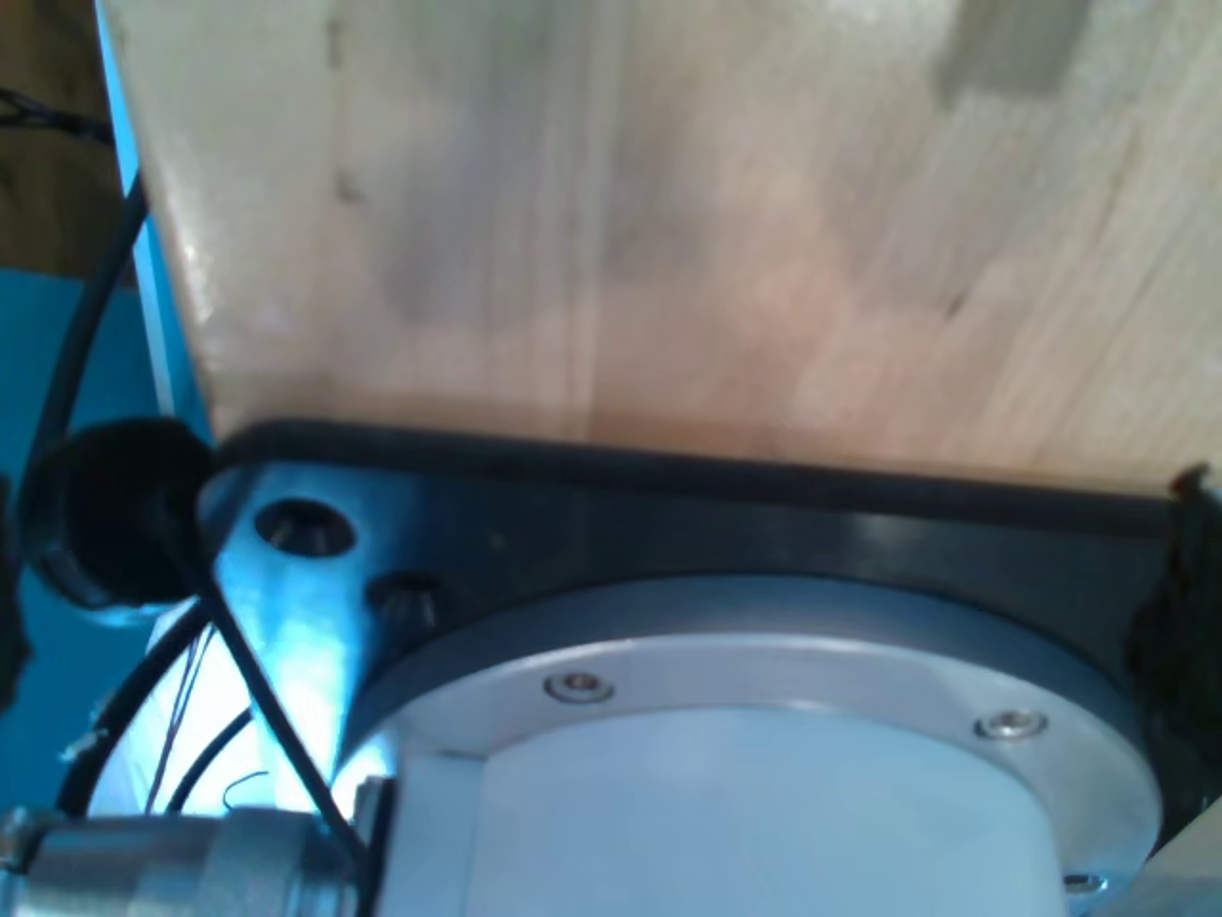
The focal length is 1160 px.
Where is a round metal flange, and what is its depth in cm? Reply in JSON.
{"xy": [948, 673], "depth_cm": 13.7}
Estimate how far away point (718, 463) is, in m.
0.135
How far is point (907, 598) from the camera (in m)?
0.135
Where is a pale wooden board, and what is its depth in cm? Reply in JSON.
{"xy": [898, 234], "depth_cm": 11.0}
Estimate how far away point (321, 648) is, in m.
0.160
